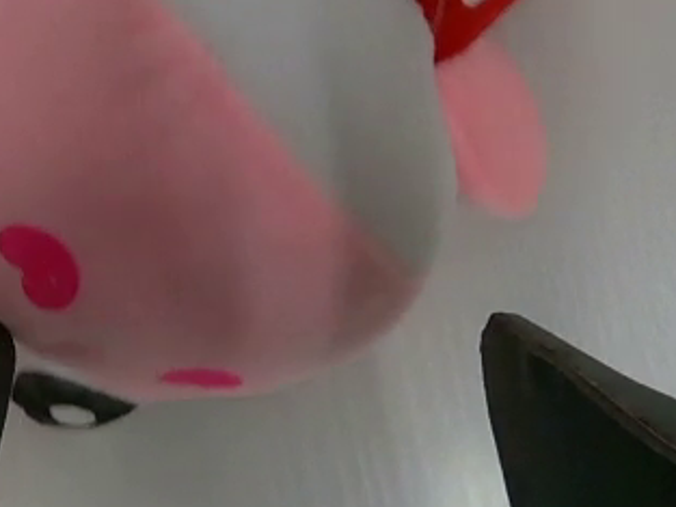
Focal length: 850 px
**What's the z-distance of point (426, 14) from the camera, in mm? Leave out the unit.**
133

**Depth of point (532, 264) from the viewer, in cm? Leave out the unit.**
19.0

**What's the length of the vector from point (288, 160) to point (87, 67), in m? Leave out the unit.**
0.029

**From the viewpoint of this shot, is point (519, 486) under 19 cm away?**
yes

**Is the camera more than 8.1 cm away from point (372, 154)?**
yes

